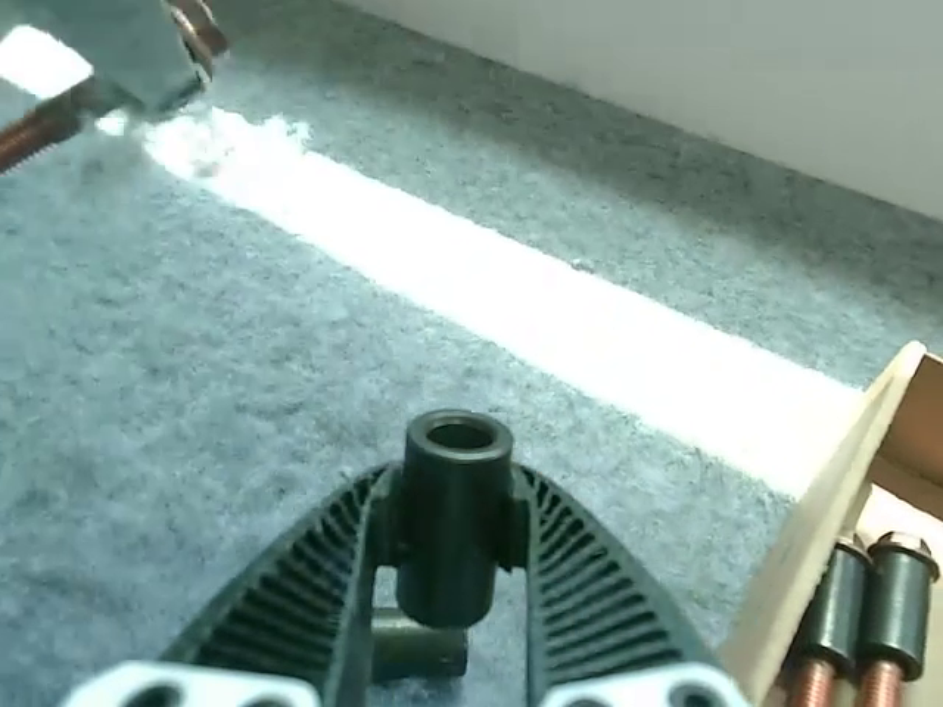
1. Looking at the picture, what's the actual width of the black sleeve, in centimeters? A rough figure will do. Say it as you would aloud.
two centimetres
2. How much length does the black sleeve have, in centimeters? A rough figure will do. Say it as you would aloud.
four centimetres
3. Quick one: depth of the black sleeve, in centimeters? A rough figure will do. Say it as you would aloud.
eleven centimetres
